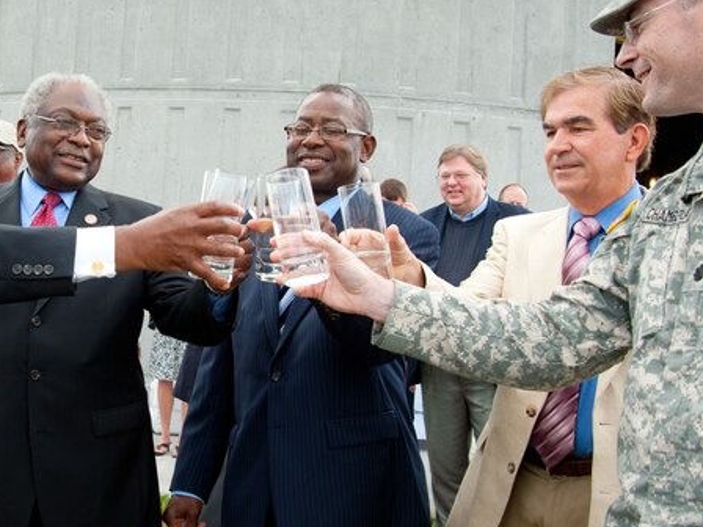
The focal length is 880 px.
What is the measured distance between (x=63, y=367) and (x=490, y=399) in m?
1.91

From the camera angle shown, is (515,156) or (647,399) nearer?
(647,399)

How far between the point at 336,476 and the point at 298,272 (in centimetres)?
68

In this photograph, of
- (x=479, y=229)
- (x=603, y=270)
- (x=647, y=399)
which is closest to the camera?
(x=647, y=399)

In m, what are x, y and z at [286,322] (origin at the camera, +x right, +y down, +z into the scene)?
(-0.17, 0.15, 2.29)

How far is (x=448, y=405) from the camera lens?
3.52 meters

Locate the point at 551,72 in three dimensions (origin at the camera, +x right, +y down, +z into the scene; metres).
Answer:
(2.38, -2.28, 10.97)

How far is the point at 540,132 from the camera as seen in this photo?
10.7 metres

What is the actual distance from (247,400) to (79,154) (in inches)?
34.8

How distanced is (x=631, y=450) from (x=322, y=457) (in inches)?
33.7

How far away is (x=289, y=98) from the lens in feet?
34.7

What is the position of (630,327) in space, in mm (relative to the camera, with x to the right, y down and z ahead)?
(544, 126, 1781)

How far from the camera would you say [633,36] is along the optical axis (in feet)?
5.43

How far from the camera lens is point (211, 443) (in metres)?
2.43

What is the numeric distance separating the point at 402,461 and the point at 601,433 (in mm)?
506

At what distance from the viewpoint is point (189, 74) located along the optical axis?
10.7 meters

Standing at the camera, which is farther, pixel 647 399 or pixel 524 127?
pixel 524 127

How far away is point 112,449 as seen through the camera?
2340 millimetres

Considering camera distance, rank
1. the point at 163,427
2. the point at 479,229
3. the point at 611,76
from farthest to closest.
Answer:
1. the point at 163,427
2. the point at 479,229
3. the point at 611,76

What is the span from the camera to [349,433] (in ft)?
7.27

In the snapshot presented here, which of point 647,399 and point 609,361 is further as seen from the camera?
point 609,361

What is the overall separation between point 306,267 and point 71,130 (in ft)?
3.74

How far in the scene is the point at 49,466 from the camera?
2245 mm
